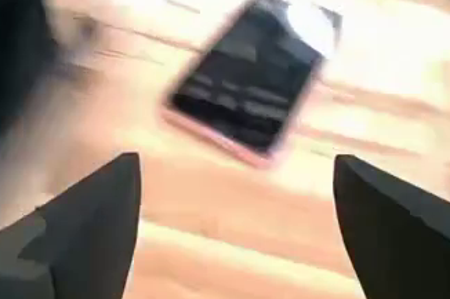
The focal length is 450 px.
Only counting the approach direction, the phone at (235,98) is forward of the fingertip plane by 0.168 m.
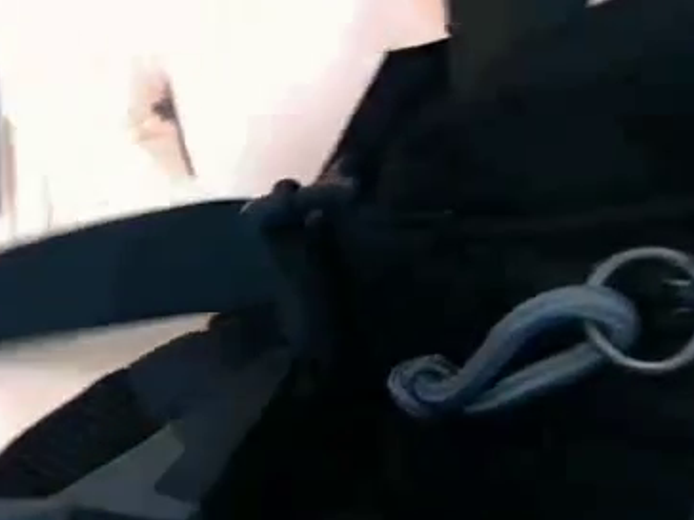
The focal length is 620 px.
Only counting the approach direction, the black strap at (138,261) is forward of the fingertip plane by 0.038 m.
